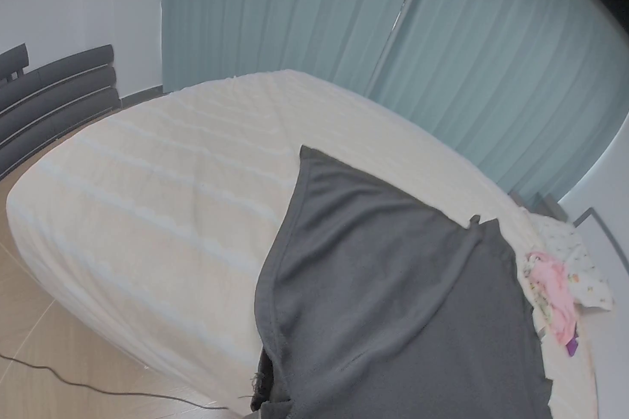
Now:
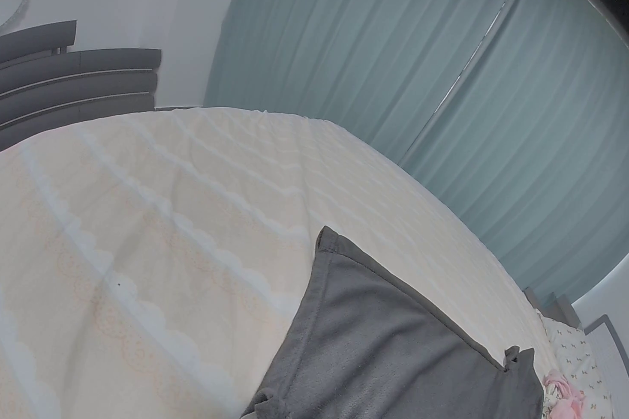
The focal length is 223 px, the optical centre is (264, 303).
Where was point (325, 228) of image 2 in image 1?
[302, 146]
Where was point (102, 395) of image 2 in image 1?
[216, 224]
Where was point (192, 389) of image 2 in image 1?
[257, 216]
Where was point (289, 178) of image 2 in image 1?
[271, 123]
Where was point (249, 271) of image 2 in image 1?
[266, 173]
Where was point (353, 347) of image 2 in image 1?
[332, 198]
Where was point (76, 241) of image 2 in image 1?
[165, 174]
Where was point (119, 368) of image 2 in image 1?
[220, 213]
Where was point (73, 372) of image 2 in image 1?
[197, 219]
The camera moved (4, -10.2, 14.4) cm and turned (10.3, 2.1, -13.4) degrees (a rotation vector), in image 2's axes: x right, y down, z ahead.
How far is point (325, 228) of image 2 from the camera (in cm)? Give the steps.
Match in image 1: (302, 146)
Lens distortion: too large to triangulate
Estimated depth ≈ 22.5 cm
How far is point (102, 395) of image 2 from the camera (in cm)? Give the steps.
Match in image 1: (216, 224)
Lens distortion: too large to triangulate
Estimated depth ≈ 9.5 cm
